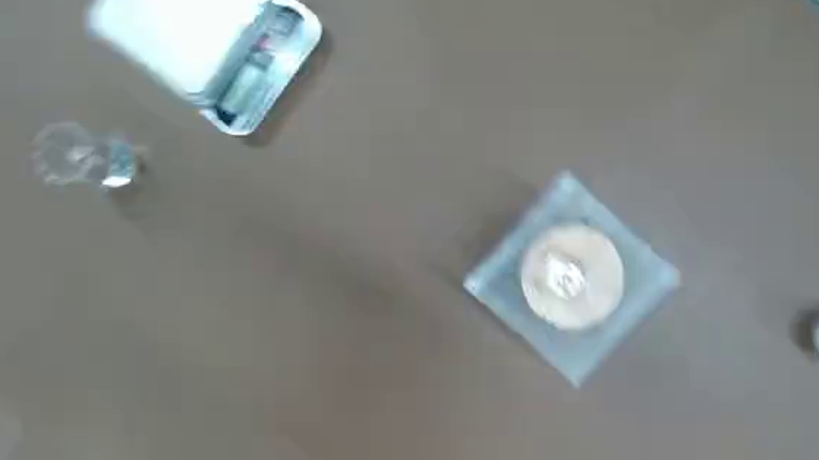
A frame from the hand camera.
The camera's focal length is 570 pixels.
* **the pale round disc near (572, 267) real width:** 8.2 centimetres
